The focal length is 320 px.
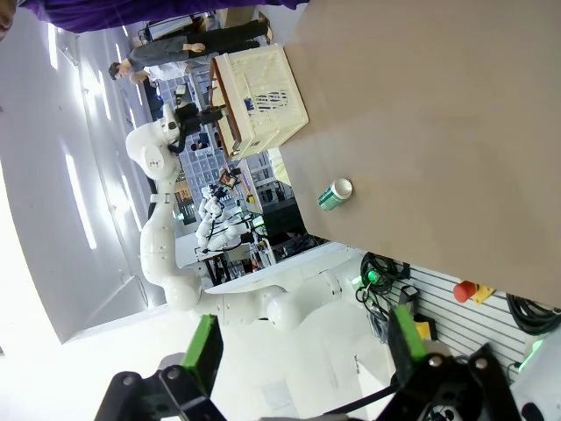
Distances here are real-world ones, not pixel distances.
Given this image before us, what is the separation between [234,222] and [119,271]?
1477mm

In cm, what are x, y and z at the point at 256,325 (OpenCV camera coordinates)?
(-18.0, 68.6, 193.3)

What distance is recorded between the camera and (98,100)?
13.369 ft

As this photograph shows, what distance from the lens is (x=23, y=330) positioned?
61.66 inches

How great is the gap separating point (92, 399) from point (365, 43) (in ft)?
8.085

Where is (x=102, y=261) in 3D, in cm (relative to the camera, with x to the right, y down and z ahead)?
(-188.5, 45.7, 289.2)

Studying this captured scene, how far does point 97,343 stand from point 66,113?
269.7cm

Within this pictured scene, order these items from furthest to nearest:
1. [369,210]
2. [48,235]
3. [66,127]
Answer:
1. [66,127]
2. [48,235]
3. [369,210]

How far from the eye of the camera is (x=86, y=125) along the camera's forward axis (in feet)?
11.498

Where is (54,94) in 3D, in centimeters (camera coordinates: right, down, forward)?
(-253.5, -135.8, 266.4)

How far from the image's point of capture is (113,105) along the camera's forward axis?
4566mm

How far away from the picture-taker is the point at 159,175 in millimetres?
887

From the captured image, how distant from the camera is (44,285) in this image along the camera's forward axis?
172.5 cm

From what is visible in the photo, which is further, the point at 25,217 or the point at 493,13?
the point at 25,217

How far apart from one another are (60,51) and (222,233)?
3206 mm

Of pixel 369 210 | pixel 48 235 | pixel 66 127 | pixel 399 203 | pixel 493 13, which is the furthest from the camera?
pixel 66 127

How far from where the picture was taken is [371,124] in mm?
552

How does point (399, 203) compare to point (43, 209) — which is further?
point (43, 209)

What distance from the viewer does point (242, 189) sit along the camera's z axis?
3.343 m

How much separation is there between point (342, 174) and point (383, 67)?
0.317 metres

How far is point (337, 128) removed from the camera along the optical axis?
0.680 m

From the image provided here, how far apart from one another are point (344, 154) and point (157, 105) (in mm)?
5596

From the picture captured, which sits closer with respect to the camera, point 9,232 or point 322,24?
point 322,24
